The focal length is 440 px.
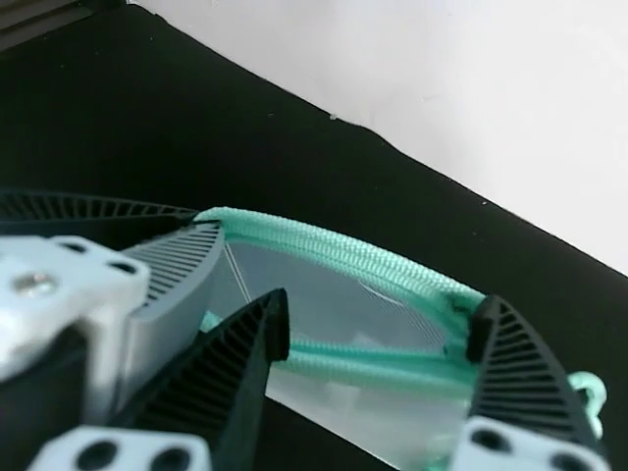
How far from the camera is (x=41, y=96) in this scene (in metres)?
0.450

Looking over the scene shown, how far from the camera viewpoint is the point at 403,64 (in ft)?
1.176

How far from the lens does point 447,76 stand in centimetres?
34.0

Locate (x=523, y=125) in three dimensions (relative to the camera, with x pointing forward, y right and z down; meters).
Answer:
(0.331, 0.148, -0.082)

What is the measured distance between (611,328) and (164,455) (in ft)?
1.266

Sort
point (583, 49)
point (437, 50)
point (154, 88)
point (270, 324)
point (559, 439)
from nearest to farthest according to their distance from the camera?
point (559, 439) → point (270, 324) → point (583, 49) → point (437, 50) → point (154, 88)

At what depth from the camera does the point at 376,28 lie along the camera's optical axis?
0.350 meters

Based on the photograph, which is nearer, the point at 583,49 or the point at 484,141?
the point at 583,49

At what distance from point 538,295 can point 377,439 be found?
7.04 inches

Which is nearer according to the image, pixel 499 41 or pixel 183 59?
pixel 499 41

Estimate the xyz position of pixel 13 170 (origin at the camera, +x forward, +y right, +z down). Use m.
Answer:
(0.398, -0.280, -0.059)

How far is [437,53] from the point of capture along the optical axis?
332mm

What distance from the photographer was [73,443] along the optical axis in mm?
69

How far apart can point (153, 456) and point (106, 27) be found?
0.574m

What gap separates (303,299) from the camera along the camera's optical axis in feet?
1.127

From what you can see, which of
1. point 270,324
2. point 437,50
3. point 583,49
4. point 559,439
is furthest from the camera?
point 437,50

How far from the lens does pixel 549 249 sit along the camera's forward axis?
39.1cm

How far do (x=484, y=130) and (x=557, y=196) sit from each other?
0.265 feet

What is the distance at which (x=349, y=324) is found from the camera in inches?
13.25

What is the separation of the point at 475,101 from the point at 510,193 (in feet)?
0.308

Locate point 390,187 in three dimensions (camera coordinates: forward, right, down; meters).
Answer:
(0.420, 0.062, -0.045)

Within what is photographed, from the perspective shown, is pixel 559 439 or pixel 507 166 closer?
pixel 559 439

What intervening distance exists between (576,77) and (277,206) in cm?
24.6
